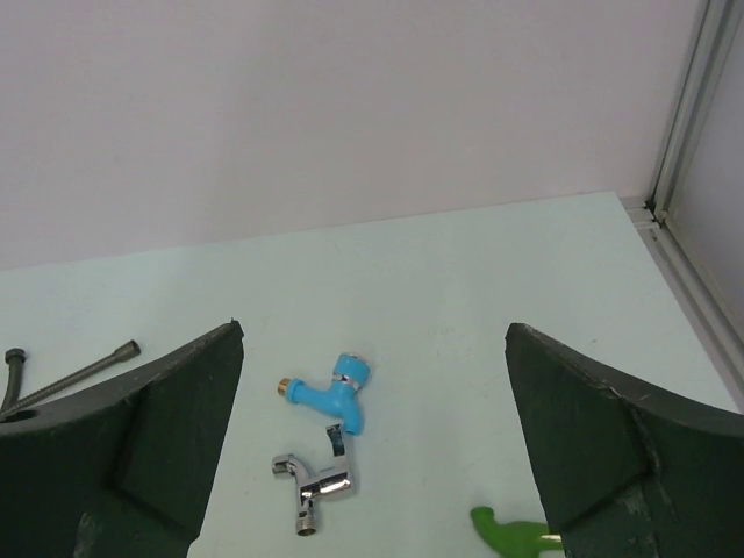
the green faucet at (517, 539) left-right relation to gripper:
right
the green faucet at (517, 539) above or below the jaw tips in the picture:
below
